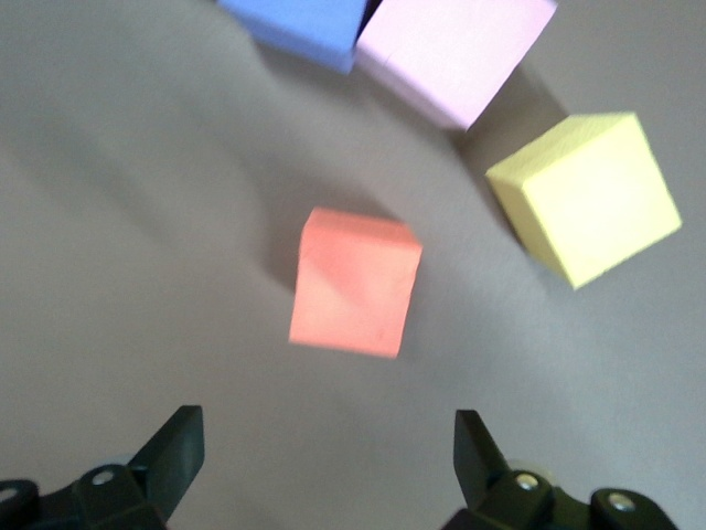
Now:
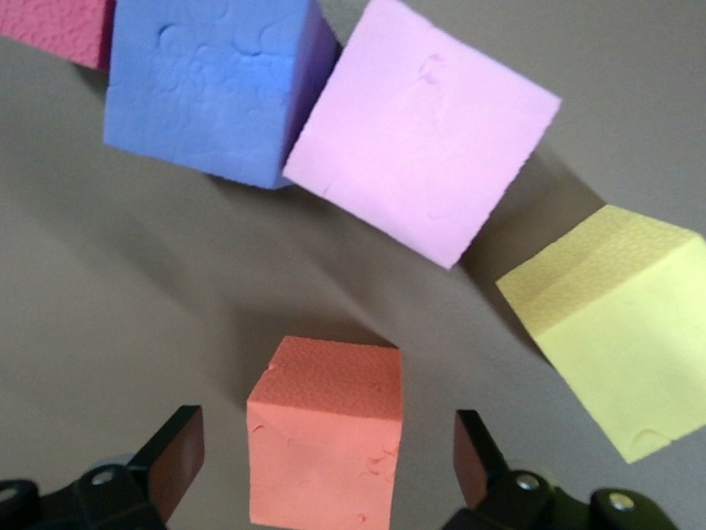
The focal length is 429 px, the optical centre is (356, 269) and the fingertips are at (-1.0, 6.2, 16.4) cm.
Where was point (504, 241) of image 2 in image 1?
[494, 139]
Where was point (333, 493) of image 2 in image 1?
[360, 311]
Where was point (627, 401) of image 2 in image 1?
[579, 235]
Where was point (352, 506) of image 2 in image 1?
[373, 322]
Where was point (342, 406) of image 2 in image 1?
[374, 239]
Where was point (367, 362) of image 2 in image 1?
[385, 224]
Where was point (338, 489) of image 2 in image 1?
[364, 308]
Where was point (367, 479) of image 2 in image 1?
[388, 299]
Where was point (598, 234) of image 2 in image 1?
[564, 130]
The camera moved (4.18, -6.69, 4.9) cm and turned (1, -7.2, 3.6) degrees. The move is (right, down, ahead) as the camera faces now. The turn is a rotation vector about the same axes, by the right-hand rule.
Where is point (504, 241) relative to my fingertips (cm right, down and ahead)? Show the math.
In image 1: (494, 139)
Lens distortion: small
Without the rotation = (494, 139) rotated by (-1, 7.2, -3.6) degrees = (547, 130)
Disparity in y = 130 − 241 = -111 px
Pixels from centre = 130 − 269 = -139 px
Depth = (focal length × move down − pixels from centre × move ahead) ÷ disparity = (429 × (-6.69) − (-139) × 4.9) ÷ (-111) = (-2870.01 − (-681.1)) ÷ (-111) = -2188.91 ÷ (-111) = 19.7 cm
Right of the camera = (x − centre x) × depth ÷ focal length = (504 − 356) × 19.7 ÷ 429 = 6.8 cm
Down from the camera = (y − centre y) × depth ÷ focal length = (241 − 269) × 19.7 ÷ 429 = -1.3 cm
From the fingertips = (right, down, depth) − fingertips = (6.8, -1.3, 19.7) − (-1.0, 6.2, 16.4) = (7.8, -7.5, 3.3) cm
Between the fingers? no
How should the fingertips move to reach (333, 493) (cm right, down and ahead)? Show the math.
In image 1: (360, 311)
Lens distortion: small
Without the rotation = (360, 311) rotated by (-1, 7.2, -3.6) degrees = (417, 317)
Disparity in y = 317 − 493 = -176 px
Pixels from centre = 317 − 269 = 48 px
Depth = (focal length × move down − pixels from centre × move ahead) ÷ disparity = (429 × (-6.69) − 48 × 4.9) ÷ (-176) = (-2870.01 − 235.2) ÷ (-176) = -3105.21 ÷ (-176) = 17.6 cm
Right of the camera = (x − centre x) × depth ÷ focal length = (333 − 356) × 17.6 ÷ 429 = -0.9 cm
Down from the camera = (y − centre y) × depth ÷ focal length = (493 − 269) × 17.6 ÷ 429 = 9.2 cm
From the fingertips = (right, down, depth) − fingertips = (-0.9, 9.2, 17.6) − (-1.0, 6.2, 16.4) = (0.1, 3.0, 1.2) cm
Between the fingers? no
